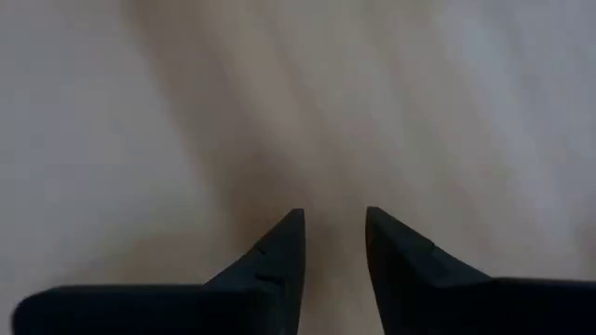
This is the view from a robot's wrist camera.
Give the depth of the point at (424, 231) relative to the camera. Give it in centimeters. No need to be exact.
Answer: 12
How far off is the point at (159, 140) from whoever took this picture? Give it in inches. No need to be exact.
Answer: 4
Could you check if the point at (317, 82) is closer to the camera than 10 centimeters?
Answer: No
